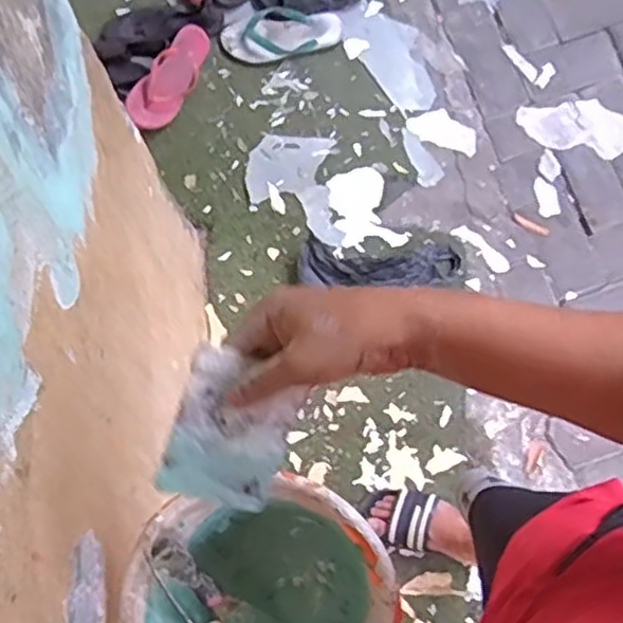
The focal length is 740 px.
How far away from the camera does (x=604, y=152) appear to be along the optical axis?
1.62 m

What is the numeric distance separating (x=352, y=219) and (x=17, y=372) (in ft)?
3.50

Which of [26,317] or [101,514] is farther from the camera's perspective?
[101,514]

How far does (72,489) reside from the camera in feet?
2.08

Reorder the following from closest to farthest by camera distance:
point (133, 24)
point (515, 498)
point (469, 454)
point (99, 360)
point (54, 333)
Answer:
point (54, 333)
point (99, 360)
point (515, 498)
point (469, 454)
point (133, 24)

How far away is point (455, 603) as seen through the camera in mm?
1368

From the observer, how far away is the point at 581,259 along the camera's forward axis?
5.088ft

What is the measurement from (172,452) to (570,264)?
1.23 m

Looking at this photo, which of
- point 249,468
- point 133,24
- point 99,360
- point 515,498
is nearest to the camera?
point 249,468

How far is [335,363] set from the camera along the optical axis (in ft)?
1.48

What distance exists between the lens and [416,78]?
5.400 feet

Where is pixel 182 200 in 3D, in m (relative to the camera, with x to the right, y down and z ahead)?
(-0.266, -0.225, 1.539)

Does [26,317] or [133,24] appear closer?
[26,317]

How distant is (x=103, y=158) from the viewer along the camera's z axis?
0.89 meters

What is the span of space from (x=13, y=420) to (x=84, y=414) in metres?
0.16

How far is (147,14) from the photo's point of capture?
166.7 cm

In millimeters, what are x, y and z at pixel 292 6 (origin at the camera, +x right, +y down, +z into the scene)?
(-43, -649, 1654)

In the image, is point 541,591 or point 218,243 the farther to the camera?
point 218,243

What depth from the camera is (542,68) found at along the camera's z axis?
1.67m

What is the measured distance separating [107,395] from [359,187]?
91.0cm

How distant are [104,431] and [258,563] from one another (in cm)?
21.6

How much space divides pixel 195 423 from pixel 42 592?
187 mm

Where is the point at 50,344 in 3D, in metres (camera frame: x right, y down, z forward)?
(-0.223, 0.029, 0.626)
